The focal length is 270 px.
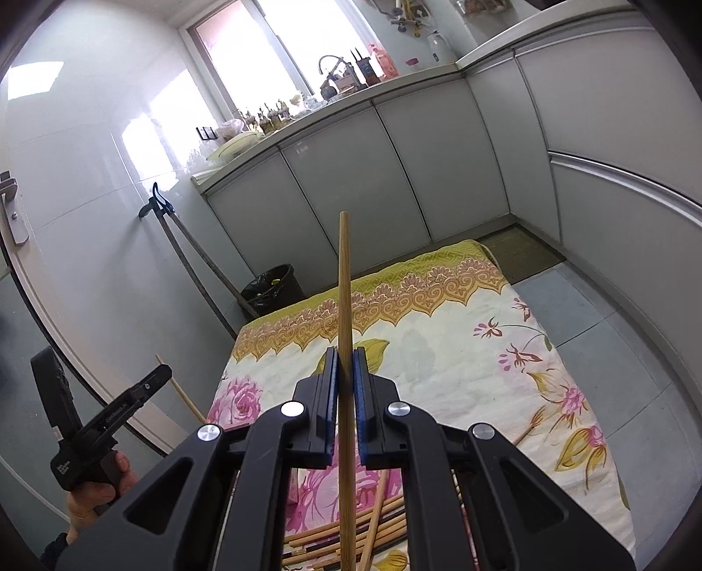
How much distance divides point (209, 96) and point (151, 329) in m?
1.60

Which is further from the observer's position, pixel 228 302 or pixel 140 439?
pixel 228 302

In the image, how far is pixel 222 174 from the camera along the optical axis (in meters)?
0.96

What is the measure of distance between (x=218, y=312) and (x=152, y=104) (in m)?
1.03

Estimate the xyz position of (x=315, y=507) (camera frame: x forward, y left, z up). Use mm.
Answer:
(234, 35, -246)

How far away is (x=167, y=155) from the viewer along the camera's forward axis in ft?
2.74

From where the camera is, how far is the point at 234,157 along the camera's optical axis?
1112 millimetres

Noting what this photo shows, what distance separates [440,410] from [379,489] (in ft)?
0.37

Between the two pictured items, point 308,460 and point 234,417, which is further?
point 234,417

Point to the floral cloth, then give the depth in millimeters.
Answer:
[439, 352], 352 millimeters

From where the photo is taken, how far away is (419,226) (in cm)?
107.2

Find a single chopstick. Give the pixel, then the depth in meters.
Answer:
(345, 307), 0.137 meters

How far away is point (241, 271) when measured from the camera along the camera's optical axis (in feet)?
3.71

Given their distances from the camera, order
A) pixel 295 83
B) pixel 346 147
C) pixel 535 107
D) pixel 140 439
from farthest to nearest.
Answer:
pixel 295 83
pixel 346 147
pixel 535 107
pixel 140 439

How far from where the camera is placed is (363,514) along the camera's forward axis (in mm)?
207

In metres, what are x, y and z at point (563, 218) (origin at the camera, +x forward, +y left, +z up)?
(0.615, -0.673, 0.224)

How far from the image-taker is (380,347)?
0.41 meters

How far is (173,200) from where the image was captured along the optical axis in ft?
2.71

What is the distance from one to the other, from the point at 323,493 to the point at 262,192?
104.2 cm
